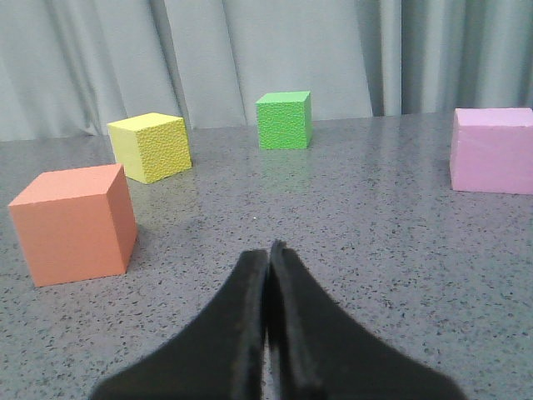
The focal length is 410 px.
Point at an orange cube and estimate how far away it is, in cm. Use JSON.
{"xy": [72, 217], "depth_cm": 26.4}
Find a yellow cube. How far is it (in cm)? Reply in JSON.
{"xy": [151, 142], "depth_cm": 43.2}
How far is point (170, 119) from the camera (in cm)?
45.2
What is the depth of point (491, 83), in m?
0.609
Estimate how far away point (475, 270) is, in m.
0.256
